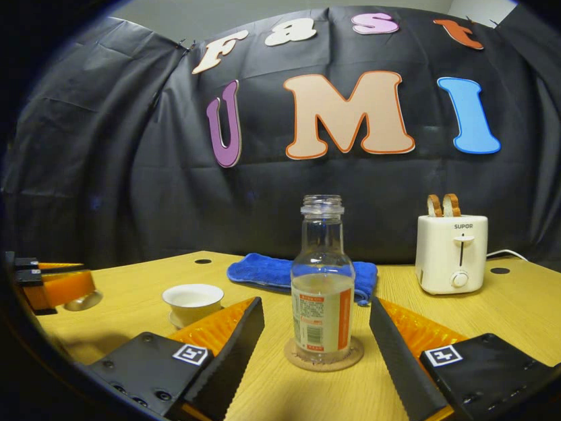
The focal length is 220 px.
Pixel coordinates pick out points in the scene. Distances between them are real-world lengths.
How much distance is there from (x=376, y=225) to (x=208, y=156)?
0.634 metres

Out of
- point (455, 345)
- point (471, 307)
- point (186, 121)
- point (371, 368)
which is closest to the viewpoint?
point (455, 345)

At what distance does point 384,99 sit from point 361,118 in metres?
0.104

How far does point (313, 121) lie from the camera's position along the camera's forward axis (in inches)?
23.42

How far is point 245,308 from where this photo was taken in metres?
0.134

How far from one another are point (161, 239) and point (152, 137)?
508 millimetres

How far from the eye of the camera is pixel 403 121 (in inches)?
19.15

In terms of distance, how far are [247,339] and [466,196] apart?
61.9cm

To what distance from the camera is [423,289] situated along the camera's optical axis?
0.342 meters

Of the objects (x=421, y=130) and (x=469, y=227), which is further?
(x=421, y=130)

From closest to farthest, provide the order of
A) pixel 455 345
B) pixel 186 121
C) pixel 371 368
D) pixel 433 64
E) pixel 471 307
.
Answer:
pixel 455 345
pixel 371 368
pixel 471 307
pixel 433 64
pixel 186 121

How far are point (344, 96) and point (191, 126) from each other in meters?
0.608

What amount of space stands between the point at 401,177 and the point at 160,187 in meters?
0.901

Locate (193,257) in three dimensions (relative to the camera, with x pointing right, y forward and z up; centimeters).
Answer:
(-31.5, 71.5, -18.5)

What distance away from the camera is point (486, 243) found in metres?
0.244

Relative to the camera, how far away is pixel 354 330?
25.5 cm

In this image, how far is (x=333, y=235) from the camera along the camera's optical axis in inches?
7.46

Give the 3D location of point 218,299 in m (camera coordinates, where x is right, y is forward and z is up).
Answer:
(-0.089, 0.264, -0.134)

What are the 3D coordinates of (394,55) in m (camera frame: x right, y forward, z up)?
(0.347, 0.477, 0.607)

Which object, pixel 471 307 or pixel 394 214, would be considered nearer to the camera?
pixel 471 307

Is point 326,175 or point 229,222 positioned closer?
point 326,175

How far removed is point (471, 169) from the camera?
40.8 cm

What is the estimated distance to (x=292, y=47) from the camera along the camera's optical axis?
624 mm
